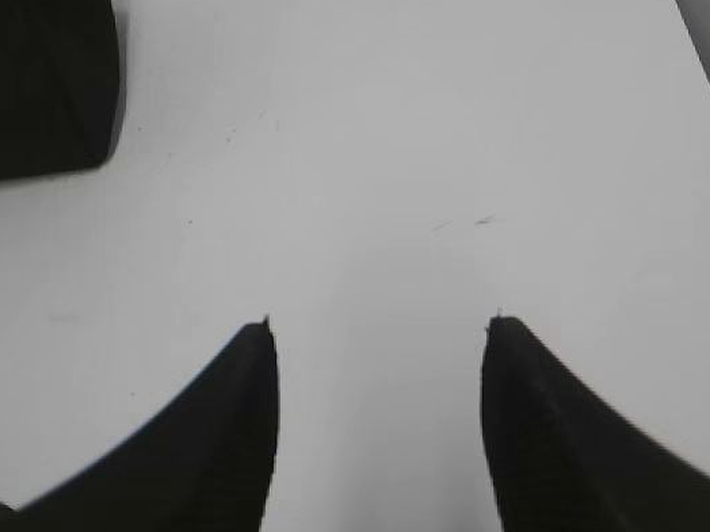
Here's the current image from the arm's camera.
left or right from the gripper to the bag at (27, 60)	left
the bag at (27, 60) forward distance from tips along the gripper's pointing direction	10 inches
